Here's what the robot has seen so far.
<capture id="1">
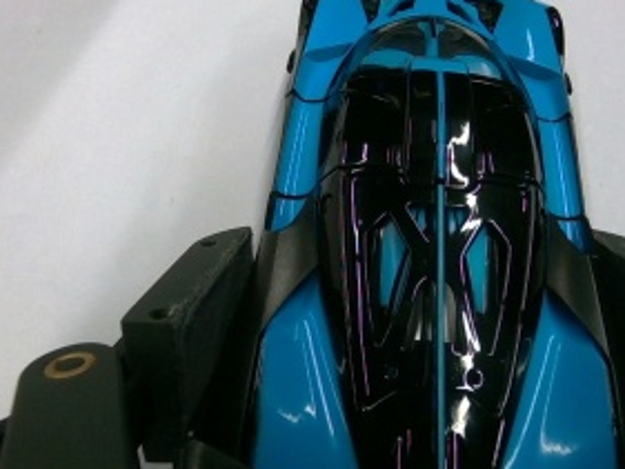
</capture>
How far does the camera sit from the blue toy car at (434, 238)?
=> 7.2 centimeters
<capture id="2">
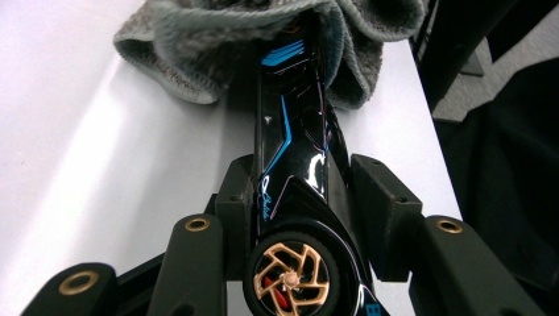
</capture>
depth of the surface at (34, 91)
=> 15.6 centimeters
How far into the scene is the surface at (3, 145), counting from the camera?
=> 13.9 centimeters
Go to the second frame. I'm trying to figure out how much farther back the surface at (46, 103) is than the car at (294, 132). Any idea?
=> 6.6 centimeters
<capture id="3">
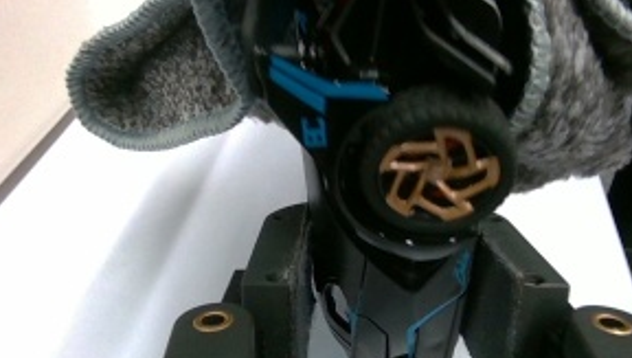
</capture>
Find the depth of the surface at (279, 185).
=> 23.7 centimeters
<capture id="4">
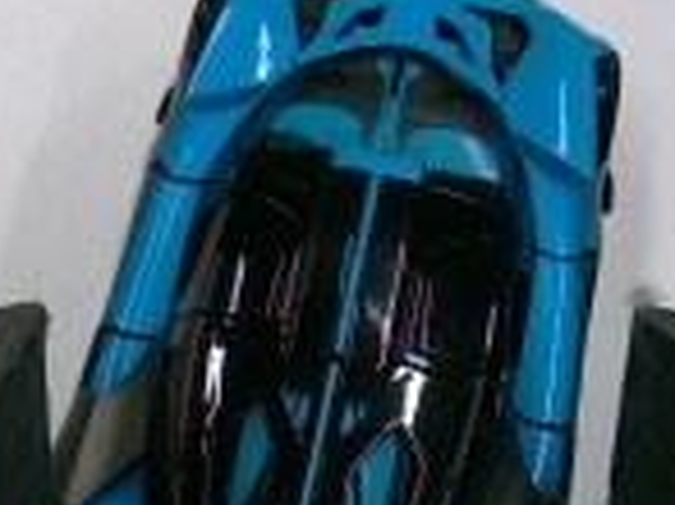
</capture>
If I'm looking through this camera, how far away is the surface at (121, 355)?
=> 12.4 centimeters
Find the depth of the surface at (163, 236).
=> 13.5 centimeters
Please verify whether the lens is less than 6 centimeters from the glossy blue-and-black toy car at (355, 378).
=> no
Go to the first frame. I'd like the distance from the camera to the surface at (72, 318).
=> 11.1 centimeters
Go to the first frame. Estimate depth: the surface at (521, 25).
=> 10.0 centimeters
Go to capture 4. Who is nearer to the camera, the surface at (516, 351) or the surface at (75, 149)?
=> the surface at (516, 351)
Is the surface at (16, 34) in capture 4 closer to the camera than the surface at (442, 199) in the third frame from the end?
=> no
